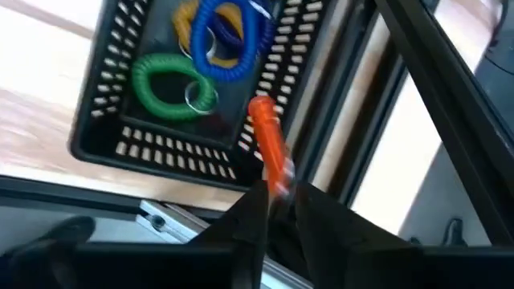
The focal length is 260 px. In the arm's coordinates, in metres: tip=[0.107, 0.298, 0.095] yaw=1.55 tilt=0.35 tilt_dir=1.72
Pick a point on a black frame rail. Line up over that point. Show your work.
Black frame rail: pixel (475, 135)
Spot straight below the gripper: (224, 132)
Gap right in the picture ~ 0.090 m
Gap up in the picture ~ 0.020 m
Picture right, in the arm's axes = (cos(yaw), sin(yaw)) = (cos(1.55), sin(1.55)) = (0.021, 1.000)
Picture up, in the arm's axes = (-sin(yaw), cos(yaw)) = (-1.000, 0.021)
Move = gap right * picture right + gap up * picture up = 0.090 * (0.021, 1.000) + 0.020 * (-1.000, 0.021) = (-0.018, 0.090) m
New position = tip + move = (0.107, 0.298) + (-0.018, 0.090) = (0.089, 0.388) m
Distance to move = sqrt((-0.018)**2 + 0.090**2) = 0.092 m
Lined up before moving (within 0.02 m)? 0.092 >= 0.02, so no
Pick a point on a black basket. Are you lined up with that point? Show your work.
Black basket: pixel (202, 152)
Spot straight below the gripper: (224, 132)
Gap right in the picture ~ -0.020 m
Gap up in the picture ~ -0.009 m
Picture right, in the arm's axes = (cos(yaw), sin(yaw)) = (cos(1.55), sin(1.55)) = (0.021, 1.000)
Picture up, in the arm's axes = (-sin(yaw), cos(yaw)) = (-1.000, 0.021)
Move = gap right * picture right + gap up * picture up = -0.020 * (0.021, 1.000) + (-0.009) * (-1.000, 0.021) = (0.009, -0.020) m
New position = tip + move = (0.107, 0.298) + (0.009, -0.020) = (0.116, 0.278) m
Distance to move = sqrt(0.009**2 + (-0.020)**2) = 0.022 m
Lined up (within 0.02 m)? 0.022 >= 0.02, so no
